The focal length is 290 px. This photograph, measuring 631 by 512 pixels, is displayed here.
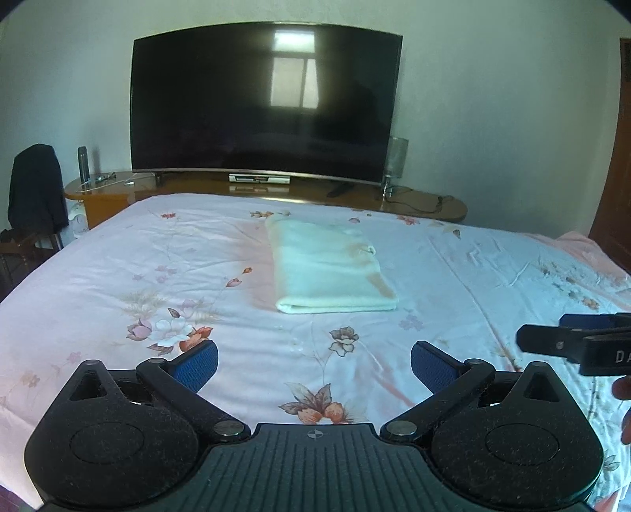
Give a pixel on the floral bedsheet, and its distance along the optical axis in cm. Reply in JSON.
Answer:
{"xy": [118, 268], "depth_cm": 47.1}

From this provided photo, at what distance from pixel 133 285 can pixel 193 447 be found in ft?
1.575

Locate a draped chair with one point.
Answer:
(35, 189)

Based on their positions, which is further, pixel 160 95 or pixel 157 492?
pixel 160 95

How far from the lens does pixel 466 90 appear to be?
1.192 m

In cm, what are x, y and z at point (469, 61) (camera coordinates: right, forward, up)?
(81.4, 109.7, 112.2)

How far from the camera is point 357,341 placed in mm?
416

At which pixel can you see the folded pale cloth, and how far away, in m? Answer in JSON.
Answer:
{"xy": [329, 271], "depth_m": 0.536}

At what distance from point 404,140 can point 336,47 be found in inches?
21.57

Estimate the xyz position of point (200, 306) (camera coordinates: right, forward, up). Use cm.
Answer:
(-17.7, 42.8, -5.0)

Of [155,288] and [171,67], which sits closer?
[155,288]

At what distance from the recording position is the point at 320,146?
3.817 feet

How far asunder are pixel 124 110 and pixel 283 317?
1644mm

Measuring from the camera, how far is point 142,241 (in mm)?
559

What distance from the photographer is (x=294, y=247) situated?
0.591 metres

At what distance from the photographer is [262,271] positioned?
0.525 meters

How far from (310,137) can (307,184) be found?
0.741 feet

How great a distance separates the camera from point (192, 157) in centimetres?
120.0

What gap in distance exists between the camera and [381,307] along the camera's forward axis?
18.97 inches

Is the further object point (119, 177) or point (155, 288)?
point (119, 177)
